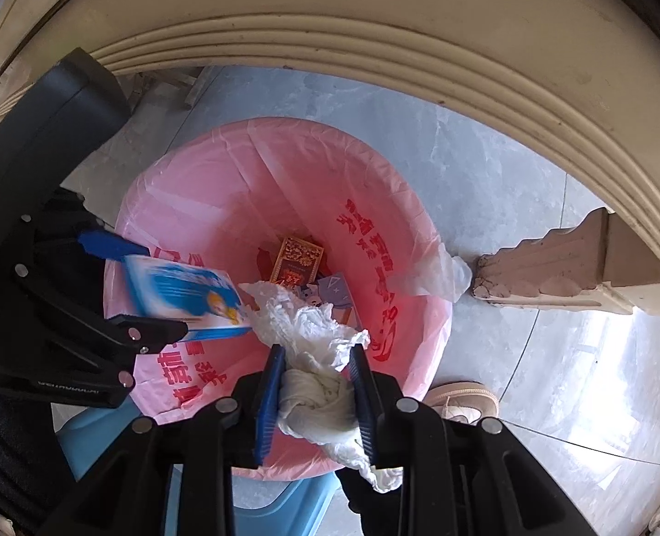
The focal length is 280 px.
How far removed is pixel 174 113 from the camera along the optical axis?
1.736 ft

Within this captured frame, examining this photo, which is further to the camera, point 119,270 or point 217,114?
point 217,114

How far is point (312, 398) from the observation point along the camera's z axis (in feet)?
0.300

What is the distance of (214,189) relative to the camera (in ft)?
0.803

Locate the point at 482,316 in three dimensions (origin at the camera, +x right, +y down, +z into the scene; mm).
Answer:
(245, 74, 401)

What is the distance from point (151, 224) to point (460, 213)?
0.443 metres

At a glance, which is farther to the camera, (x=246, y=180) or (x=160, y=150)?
(x=160, y=150)

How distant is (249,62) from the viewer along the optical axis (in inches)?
3.83

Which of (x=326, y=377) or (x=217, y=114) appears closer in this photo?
(x=326, y=377)

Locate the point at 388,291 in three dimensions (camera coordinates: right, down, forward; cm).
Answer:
(5.3, 2.1, 25.2)

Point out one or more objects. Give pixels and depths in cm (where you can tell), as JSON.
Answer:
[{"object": "beige shoe", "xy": [461, 398], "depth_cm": 34.5}, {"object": "box", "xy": [182, 293]}, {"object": "crumpled white tissue", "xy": [311, 393], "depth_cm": 9.2}]

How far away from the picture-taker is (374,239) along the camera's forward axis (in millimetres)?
254

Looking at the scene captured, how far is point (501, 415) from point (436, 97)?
1.644 feet

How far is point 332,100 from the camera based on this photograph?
48.9 cm

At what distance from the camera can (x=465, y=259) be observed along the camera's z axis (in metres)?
0.420

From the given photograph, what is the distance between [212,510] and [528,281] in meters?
0.311

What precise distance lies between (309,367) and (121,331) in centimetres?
8.7

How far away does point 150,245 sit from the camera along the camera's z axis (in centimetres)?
22.4
